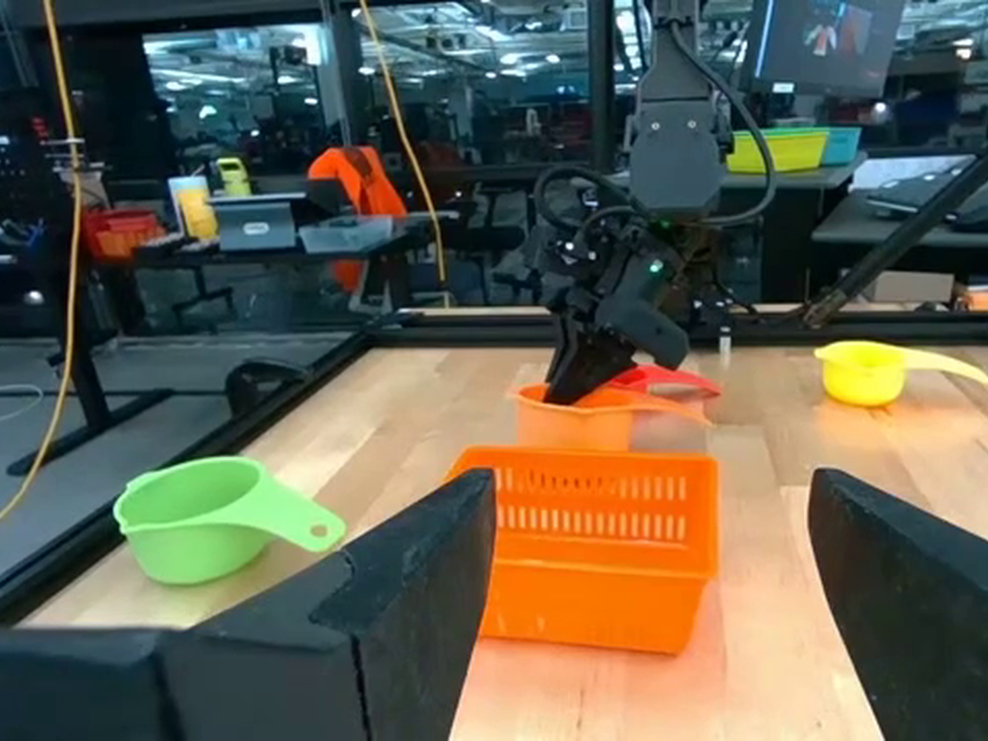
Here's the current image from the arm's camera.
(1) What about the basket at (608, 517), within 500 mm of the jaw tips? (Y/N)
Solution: Y.
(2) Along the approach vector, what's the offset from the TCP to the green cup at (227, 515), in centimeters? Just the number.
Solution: 22.4
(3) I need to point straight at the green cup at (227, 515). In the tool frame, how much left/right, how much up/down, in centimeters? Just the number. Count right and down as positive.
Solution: (-21.3, 14.4)
